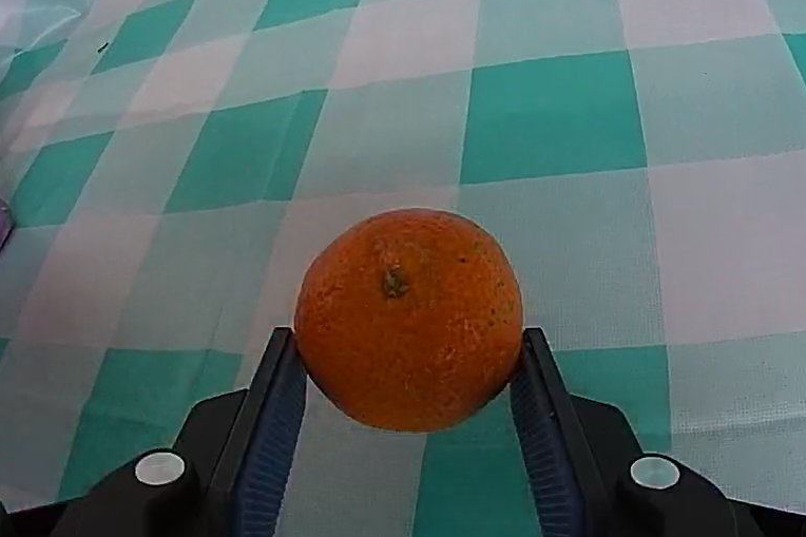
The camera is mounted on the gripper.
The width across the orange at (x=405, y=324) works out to 4 centimeters.
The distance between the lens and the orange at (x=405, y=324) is 10 centimeters.
